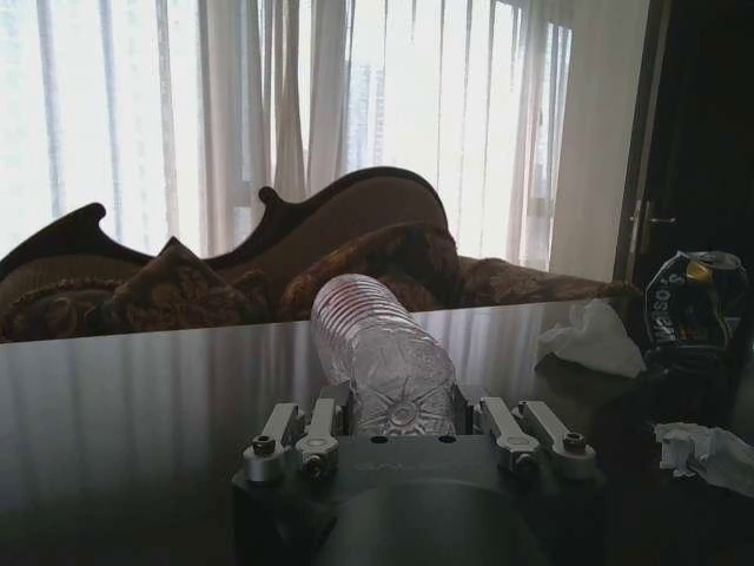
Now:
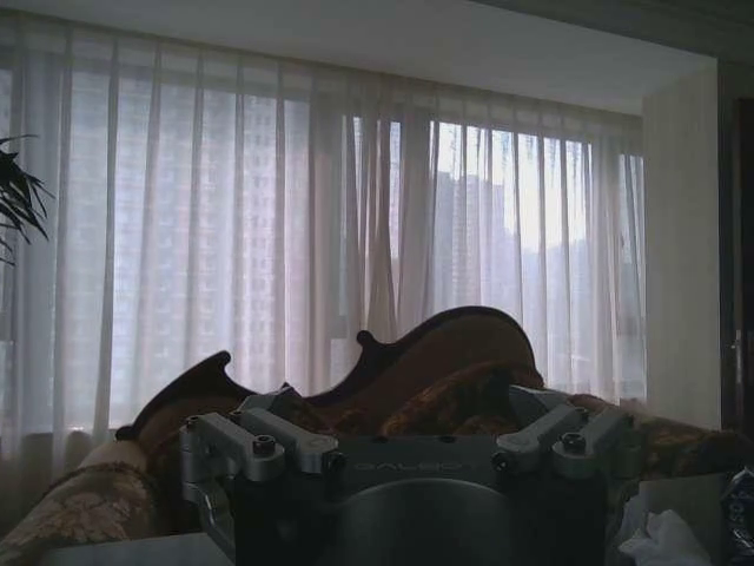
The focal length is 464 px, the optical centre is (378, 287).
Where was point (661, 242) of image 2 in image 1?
[580, 113]
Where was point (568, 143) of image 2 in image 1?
[498, 3]
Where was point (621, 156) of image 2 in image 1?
[550, 24]
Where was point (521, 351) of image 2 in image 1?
[435, 215]
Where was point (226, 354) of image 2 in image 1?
[100, 206]
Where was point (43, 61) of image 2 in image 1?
out of view
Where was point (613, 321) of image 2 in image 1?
[524, 199]
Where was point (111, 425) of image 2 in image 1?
out of view
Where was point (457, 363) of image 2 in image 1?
[369, 225]
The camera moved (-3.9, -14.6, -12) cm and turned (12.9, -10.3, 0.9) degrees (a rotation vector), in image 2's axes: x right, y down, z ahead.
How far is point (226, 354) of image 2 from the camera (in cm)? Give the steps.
Match in image 1: (100, 206)
Lens distortion: small
Without the rotation = (100, 206) rotated by (-12.9, 10.3, -0.9) degrees = (206, 317)
Disparity in y = 317 - 354 = -37 px
Pixels from centre = 317 - 287 = 30 px
Depth = (focal length * move down - pixels from centre * move ahead) / disparity = (464 * (-14.6) - 30 * (-12)) / (-37) = (-6774.4 - (-360)) / (-37) = -6414.4 / (-37) = 173.4 cm
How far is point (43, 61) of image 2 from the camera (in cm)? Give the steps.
Match in image 1: out of view, so can't triangulate
Depth by eye ≈ 205.5 cm
